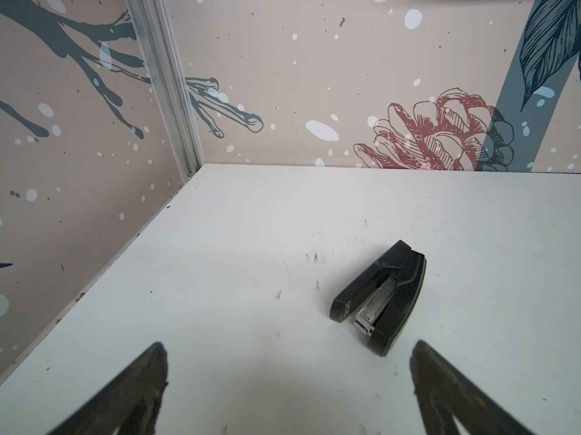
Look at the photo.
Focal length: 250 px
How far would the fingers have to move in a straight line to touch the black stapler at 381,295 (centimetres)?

14.2

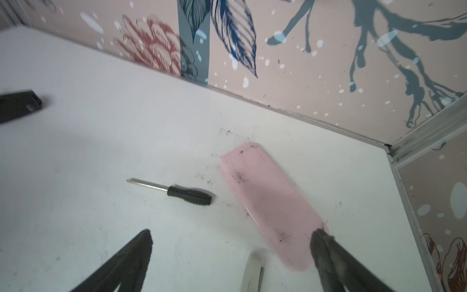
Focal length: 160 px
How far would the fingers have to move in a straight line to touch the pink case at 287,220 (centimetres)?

19.1

